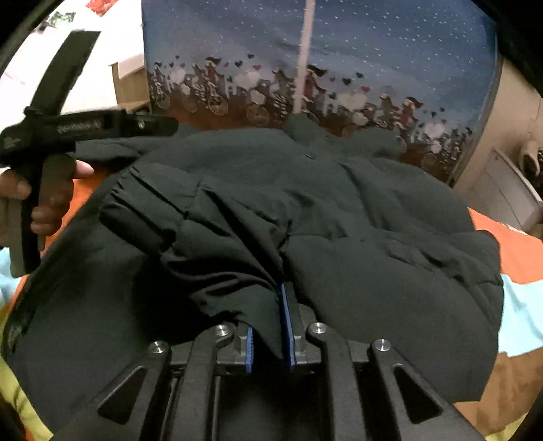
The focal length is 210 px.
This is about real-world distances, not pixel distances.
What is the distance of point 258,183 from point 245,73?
615 mm

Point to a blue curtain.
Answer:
[373,51]

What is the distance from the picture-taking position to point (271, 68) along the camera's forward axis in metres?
0.535

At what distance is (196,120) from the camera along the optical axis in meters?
0.810

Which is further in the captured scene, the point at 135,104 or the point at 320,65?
the point at 135,104

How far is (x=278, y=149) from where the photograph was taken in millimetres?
289

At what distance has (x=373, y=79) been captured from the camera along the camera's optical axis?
46.6cm

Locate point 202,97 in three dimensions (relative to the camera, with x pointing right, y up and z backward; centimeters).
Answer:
(-27.5, 58.2, -70.3)

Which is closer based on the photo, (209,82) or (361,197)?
(361,197)

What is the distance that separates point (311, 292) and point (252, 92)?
2.483 ft

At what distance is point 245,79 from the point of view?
1.938ft

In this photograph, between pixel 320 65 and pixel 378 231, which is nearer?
pixel 378 231

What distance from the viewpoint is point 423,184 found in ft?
0.754

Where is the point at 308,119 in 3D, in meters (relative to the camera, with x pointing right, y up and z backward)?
(0.080, 0.229, -0.361)

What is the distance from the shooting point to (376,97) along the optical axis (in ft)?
1.685

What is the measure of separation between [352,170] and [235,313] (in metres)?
0.250

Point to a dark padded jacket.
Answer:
(305,210)

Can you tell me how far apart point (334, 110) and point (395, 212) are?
56.4 cm

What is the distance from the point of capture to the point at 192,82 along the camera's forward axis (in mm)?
656
